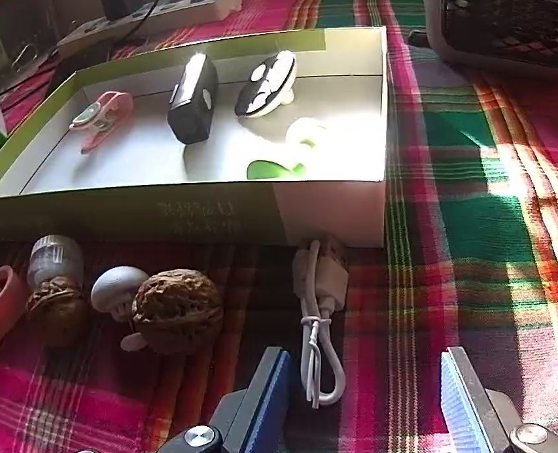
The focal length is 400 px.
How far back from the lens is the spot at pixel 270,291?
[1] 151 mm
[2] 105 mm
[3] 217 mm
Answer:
1
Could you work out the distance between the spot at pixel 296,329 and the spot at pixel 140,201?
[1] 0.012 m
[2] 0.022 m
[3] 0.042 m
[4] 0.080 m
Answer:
4
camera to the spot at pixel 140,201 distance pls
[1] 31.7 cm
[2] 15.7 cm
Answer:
2
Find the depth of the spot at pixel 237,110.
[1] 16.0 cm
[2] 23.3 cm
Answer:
2
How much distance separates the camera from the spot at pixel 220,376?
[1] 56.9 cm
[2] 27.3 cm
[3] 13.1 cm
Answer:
3
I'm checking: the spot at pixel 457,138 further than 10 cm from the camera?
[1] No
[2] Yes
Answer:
2
